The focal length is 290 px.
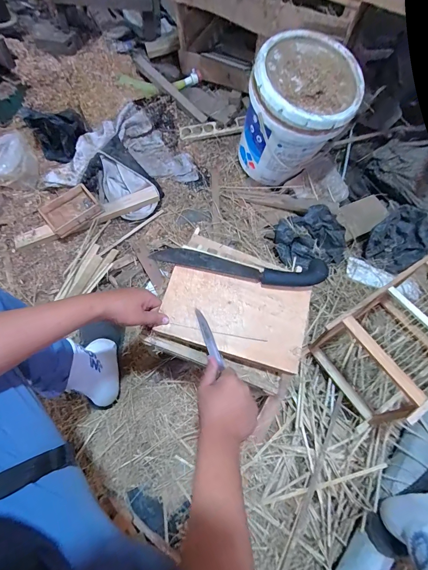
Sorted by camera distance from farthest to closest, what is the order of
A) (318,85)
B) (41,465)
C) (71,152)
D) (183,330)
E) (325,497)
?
(71,152)
(318,85)
(325,497)
(183,330)
(41,465)

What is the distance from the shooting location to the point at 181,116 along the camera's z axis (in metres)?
1.121

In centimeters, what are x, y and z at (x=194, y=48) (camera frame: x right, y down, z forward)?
(-7.9, -97.7, 119.9)

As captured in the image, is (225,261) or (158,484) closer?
(225,261)

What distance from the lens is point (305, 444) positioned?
698 mm

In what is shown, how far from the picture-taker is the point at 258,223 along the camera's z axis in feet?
3.214

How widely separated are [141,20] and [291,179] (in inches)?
35.68

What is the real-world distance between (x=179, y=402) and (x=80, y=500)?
0.368 m

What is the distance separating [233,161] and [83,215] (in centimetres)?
57.0

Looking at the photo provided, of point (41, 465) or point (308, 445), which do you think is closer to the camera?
point (41, 465)

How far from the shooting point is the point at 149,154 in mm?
1013

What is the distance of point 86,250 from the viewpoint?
90.4 centimetres

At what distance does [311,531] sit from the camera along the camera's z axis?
0.642 metres

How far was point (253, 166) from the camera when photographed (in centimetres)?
99.4

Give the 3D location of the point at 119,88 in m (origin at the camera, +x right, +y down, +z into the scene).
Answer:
(-0.361, -0.748, 1.109)

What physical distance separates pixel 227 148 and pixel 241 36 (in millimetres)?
487

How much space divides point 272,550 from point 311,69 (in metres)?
1.193

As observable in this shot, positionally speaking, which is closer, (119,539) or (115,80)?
(119,539)

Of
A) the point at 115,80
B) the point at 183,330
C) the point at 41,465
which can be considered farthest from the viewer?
the point at 115,80

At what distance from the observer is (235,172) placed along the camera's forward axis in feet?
3.545

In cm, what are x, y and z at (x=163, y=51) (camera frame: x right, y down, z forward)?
(-20.8, -96.4, 119.8)

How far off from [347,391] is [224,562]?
0.547 metres

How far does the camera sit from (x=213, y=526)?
310 mm
